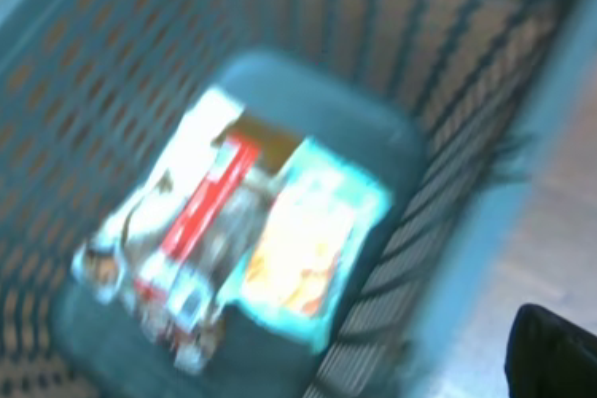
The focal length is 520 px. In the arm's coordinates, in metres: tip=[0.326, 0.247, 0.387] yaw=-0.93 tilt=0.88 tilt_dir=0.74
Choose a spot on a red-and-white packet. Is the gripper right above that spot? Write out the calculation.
Red-and-white packet: pixel (196, 202)
Where the gripper would land: (278, 367)
Offset right in the picture ≈ -0.067 m
Offset up in the picture ≈ 0.132 m
Picture right, in the arm's axes = (cos(yaw), sin(yaw)) = (cos(-0.93), sin(-0.93)) = (0.598, -0.802)
Picture up, in the arm's axes = (-sin(yaw), cos(yaw)) = (0.802, 0.598)
Move = offset right × picture right + offset up × picture up = -0.067 × (0.598, -0.802) + 0.132 × (0.802, 0.598) = (0.066, 0.133) m
Target = tip + move = (0.326, 0.247) + (0.066, 0.133) = (0.392, 0.380) m
Length of the move = √(0.066² + 0.133²) = 0.148 m
Lined up (within 0.02 m)? 0.148 ≥ 0.02, so no
